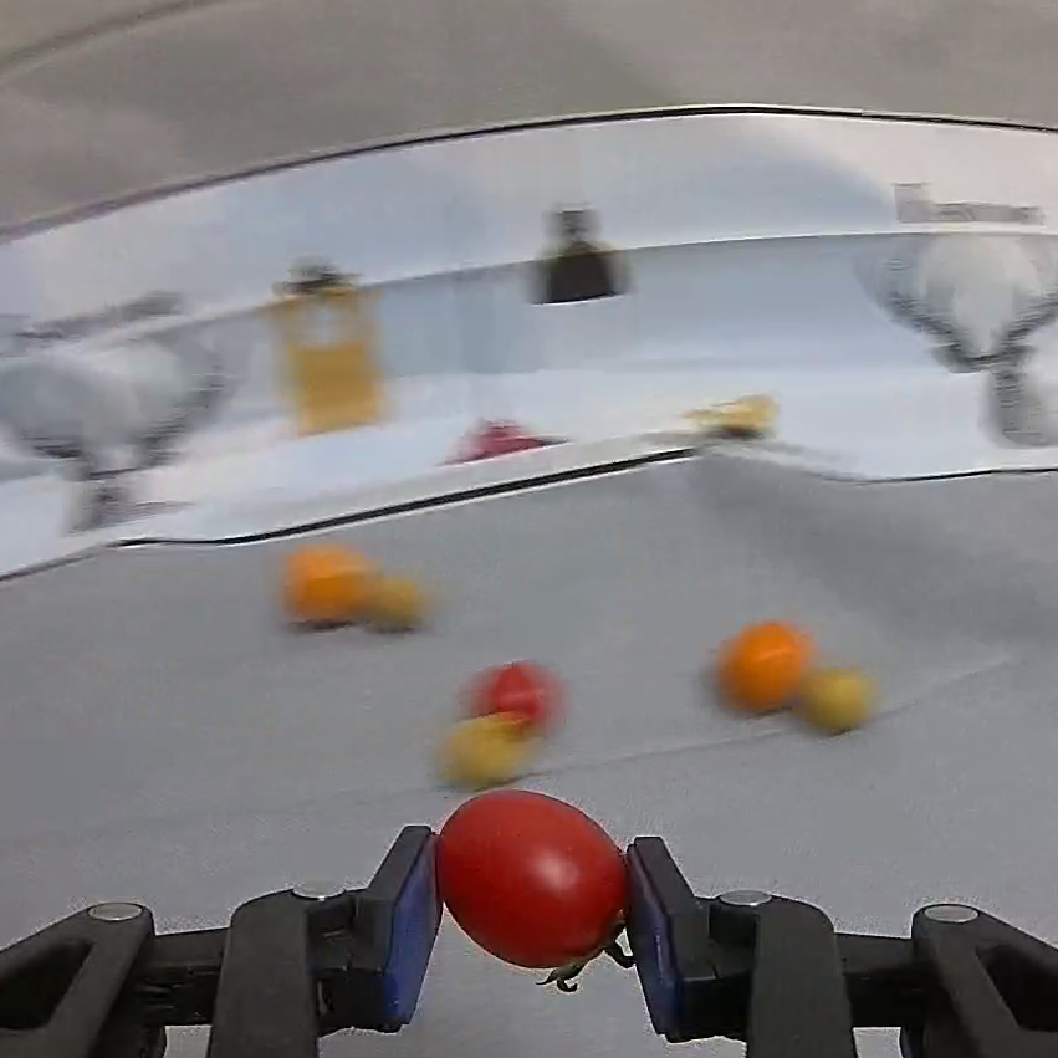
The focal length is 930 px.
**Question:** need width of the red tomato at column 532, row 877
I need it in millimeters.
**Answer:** approximately 30 mm

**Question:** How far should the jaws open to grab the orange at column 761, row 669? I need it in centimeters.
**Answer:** approximately 3.5 cm

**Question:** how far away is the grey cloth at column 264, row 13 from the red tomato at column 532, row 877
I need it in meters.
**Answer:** approximately 0.574 m

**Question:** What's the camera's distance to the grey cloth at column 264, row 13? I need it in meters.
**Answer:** approximately 0.471 m

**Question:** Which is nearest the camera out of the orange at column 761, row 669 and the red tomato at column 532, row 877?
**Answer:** the red tomato

